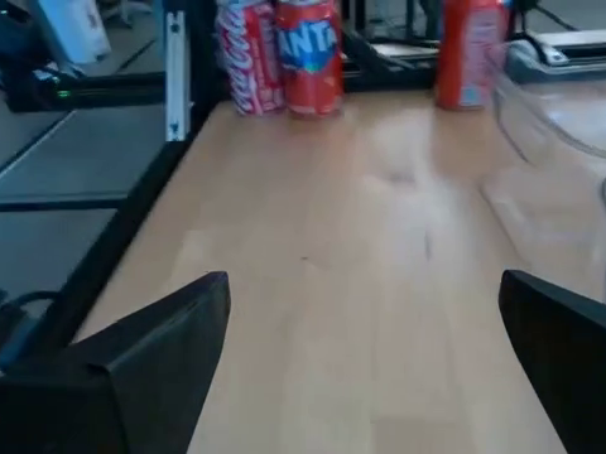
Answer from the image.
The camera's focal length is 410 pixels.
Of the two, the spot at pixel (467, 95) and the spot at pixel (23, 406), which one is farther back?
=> the spot at pixel (467, 95)
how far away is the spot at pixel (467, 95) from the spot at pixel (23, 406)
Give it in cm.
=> 46.2 cm
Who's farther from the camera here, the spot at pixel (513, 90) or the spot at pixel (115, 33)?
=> the spot at pixel (115, 33)
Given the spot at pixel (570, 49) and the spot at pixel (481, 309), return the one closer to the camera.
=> the spot at pixel (481, 309)
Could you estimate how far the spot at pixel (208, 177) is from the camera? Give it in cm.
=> 39.9 cm
